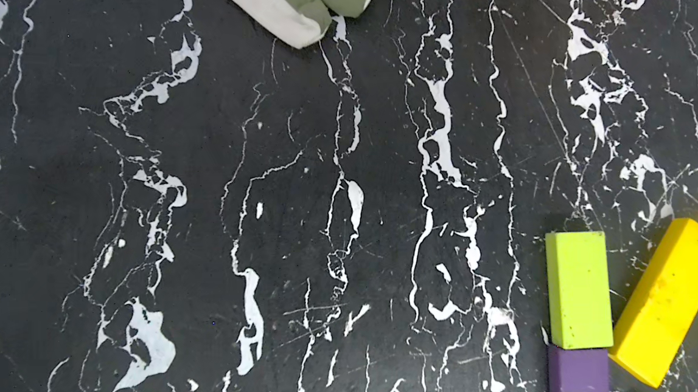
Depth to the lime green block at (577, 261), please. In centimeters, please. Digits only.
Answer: 23.2
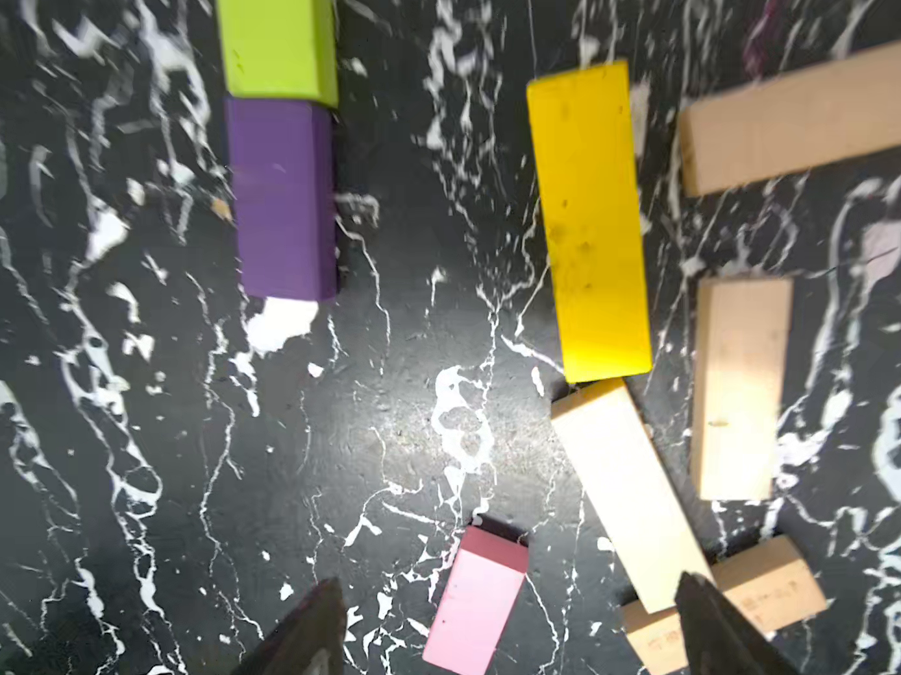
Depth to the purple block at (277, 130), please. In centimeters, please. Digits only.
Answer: 14.1
